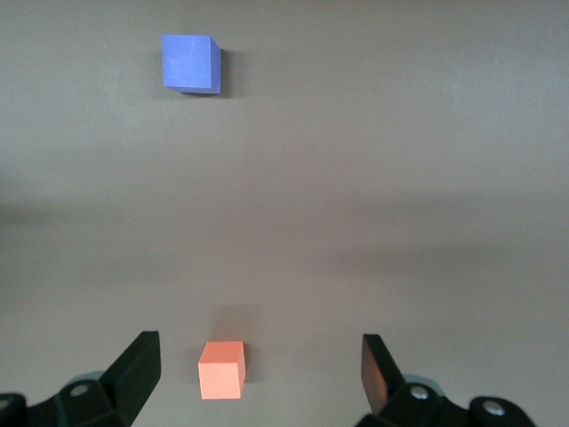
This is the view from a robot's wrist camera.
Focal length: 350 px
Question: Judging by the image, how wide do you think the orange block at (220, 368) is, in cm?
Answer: 7.5 cm.

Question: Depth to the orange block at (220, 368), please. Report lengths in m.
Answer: 0.515 m.

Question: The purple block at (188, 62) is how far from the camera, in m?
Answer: 0.414 m.

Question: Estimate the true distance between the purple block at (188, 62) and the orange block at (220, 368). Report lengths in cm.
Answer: 42.8 cm.

